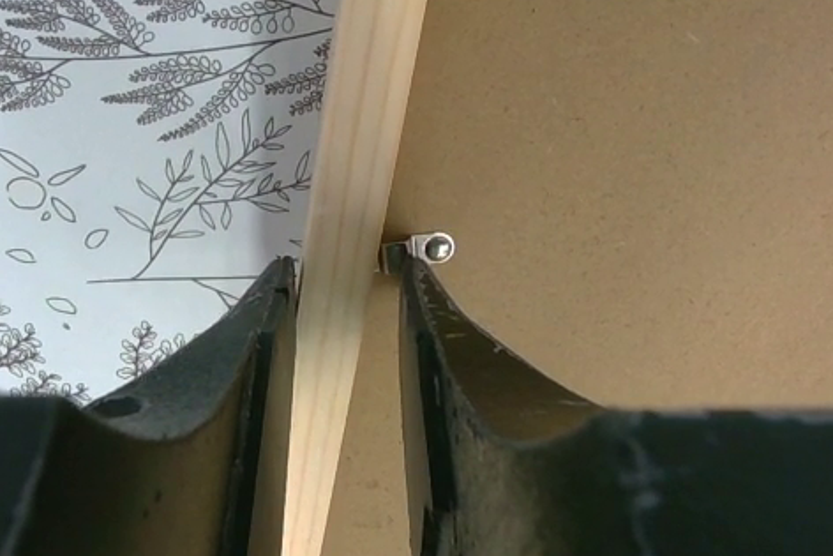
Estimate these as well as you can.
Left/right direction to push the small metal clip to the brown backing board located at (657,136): right.
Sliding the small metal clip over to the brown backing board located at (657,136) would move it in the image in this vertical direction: up.
